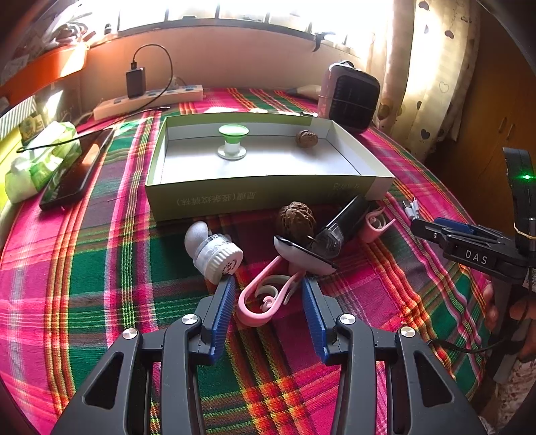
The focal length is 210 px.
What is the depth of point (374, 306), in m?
0.13
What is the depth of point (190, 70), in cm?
40.6
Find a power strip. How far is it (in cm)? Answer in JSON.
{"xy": [159, 96], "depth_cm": 31.4}
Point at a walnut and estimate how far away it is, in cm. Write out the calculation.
Location: (297, 219)
Endpoints: (278, 213), (314, 230)
Apparent span = sqrt((314 - 278)^2 + (230 - 213)^2) = 40 px
Physical span: about 2.8 cm
Distance from the camera = focal length * physical span / apparent span = 210 * 2.8 / 40 = 14.7 cm
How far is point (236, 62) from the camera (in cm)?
43.3
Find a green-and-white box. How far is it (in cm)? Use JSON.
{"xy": [268, 194], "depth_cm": 16.0}
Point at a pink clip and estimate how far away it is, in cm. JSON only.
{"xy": [265, 301], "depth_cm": 11.7}
